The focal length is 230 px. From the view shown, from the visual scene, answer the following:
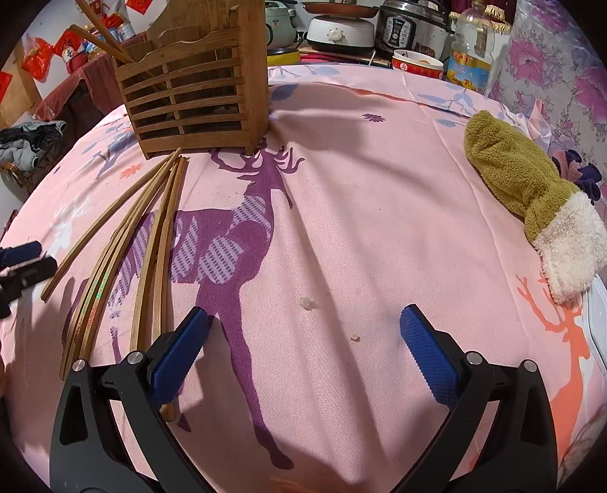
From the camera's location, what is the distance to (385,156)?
0.605ft

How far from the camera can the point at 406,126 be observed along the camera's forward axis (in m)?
0.225

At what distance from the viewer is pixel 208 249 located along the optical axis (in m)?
0.133

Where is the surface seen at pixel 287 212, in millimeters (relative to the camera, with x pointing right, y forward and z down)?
(-10, 142, -18)

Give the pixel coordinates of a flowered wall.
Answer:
(561, 76)

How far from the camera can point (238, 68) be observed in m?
0.137

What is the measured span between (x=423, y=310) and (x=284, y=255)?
8.1cm

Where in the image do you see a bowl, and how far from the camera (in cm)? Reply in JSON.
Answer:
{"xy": [417, 64], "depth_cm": 33.4}

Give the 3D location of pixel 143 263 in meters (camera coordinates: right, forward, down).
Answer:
(-0.104, 0.124, 0.014)

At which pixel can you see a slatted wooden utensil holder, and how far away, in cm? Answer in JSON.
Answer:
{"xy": [193, 90], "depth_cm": 15.2}

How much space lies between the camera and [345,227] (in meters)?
0.138

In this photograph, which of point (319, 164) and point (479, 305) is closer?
point (479, 305)

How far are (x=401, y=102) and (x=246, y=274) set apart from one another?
1.042ft

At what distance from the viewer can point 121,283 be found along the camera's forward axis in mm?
120

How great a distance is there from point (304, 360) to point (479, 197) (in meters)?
0.188

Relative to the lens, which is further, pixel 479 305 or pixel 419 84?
pixel 419 84

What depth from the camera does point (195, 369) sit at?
0.093m

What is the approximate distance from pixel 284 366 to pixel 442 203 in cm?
15.2

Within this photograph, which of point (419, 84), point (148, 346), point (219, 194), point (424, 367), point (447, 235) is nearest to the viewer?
point (424, 367)

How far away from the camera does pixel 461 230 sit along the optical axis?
5.43 inches

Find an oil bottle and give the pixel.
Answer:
(470, 52)
